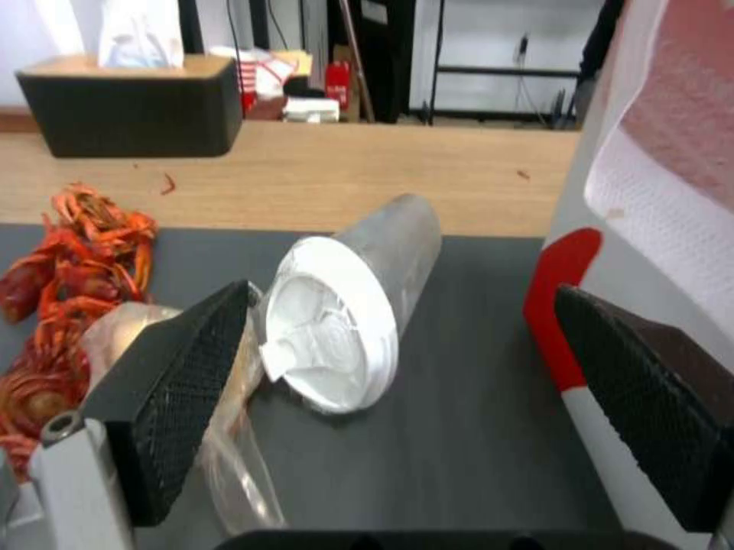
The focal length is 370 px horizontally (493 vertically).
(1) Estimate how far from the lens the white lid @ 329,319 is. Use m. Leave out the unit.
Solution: 0.222
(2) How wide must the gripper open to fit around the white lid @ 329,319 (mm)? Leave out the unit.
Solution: 84
